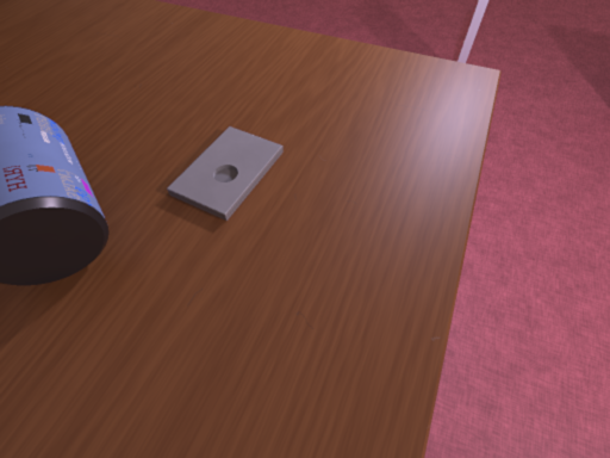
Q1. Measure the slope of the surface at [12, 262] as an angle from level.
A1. 90°

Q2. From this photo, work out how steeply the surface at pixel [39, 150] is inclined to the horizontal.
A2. 40°

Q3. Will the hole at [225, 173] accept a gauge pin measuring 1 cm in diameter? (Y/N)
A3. Y

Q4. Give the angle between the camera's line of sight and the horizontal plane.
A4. 54°

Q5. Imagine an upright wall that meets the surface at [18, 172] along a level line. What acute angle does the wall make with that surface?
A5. 72°

